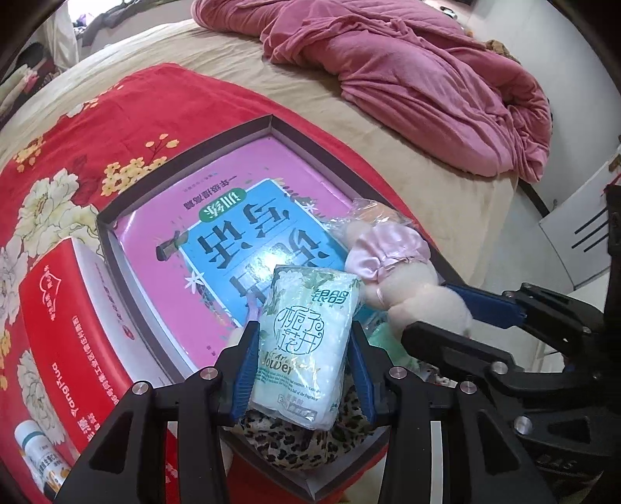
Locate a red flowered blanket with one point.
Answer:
(97, 124)

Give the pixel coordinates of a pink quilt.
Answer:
(427,78)

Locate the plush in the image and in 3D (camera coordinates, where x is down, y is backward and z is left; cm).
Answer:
(404,279), at (0.8, -12.4, -5.4)

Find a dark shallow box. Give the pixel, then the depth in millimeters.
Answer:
(221,146), 228 millimeters

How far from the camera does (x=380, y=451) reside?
0.13 m

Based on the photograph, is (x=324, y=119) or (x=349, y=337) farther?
(x=324, y=119)

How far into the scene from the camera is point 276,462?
0.10m

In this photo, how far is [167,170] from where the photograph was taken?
19.9 centimetres

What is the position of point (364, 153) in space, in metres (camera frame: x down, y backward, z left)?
(-0.147, -0.284, -0.076)

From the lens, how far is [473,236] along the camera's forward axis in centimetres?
27.5

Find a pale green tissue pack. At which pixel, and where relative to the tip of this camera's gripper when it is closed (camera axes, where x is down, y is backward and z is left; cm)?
(307, 341), offset (-0.1, 2.8, -0.1)

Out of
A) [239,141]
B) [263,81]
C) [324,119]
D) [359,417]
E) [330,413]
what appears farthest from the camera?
[263,81]

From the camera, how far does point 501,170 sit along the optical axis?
0.34 meters

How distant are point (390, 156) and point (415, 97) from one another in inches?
4.62

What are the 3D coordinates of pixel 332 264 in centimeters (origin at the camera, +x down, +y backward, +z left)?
(-0.1, -20.8, -2.3)

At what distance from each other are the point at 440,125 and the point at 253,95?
11.31 inches

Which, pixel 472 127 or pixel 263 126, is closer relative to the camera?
pixel 263 126

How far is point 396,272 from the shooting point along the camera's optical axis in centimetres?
12.8

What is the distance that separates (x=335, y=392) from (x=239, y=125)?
261 mm

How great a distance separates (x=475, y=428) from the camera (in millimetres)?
45

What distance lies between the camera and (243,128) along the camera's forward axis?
0.758 feet

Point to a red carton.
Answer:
[62, 349]

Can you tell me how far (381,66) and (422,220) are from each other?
254mm
